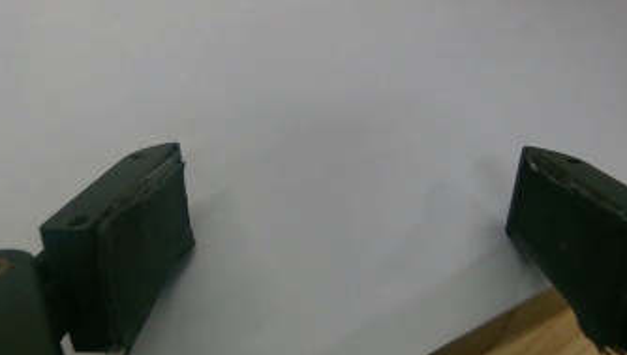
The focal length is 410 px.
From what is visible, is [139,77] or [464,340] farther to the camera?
[139,77]

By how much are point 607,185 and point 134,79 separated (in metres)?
0.131

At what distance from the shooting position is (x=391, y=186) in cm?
11.0

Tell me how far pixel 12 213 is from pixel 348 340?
3.58 inches

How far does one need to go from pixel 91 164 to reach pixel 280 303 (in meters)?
0.067

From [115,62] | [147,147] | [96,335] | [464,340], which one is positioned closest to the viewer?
[96,335]

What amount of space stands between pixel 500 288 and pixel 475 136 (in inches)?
1.82

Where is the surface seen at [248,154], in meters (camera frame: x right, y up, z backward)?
(-0.018, 0.006, -0.116)

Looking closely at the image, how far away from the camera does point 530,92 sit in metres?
0.130

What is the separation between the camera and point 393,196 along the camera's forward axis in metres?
0.108

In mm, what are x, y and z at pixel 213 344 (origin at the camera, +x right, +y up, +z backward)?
(-22, -36, -88)

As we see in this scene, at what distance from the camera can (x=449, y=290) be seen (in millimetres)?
94

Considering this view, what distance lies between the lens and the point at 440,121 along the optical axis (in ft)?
0.404

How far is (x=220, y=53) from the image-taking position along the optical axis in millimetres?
140

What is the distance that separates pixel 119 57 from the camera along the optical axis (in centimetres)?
13.9

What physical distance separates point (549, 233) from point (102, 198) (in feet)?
0.265

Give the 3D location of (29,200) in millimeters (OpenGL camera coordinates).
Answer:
(-75, -6, -108)

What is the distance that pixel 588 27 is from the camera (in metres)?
0.149

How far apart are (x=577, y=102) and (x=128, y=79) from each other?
145 millimetres

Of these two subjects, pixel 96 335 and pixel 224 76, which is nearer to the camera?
pixel 96 335

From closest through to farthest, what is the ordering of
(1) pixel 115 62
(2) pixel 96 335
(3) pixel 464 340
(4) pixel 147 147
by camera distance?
(2) pixel 96 335 < (3) pixel 464 340 < (4) pixel 147 147 < (1) pixel 115 62

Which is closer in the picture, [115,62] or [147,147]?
[147,147]

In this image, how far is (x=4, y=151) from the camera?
0.117 metres
